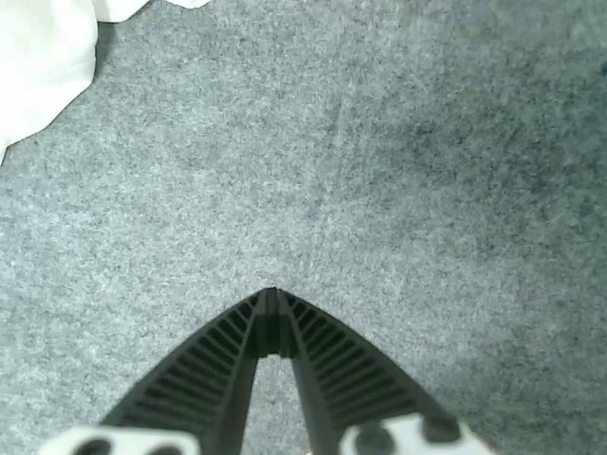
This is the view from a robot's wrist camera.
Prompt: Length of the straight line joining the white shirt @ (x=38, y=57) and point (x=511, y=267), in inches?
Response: approximately 9.3 inches

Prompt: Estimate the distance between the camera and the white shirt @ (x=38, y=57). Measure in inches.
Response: approximately 7.2 inches

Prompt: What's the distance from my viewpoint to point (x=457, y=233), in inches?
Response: approximately 8.2 inches

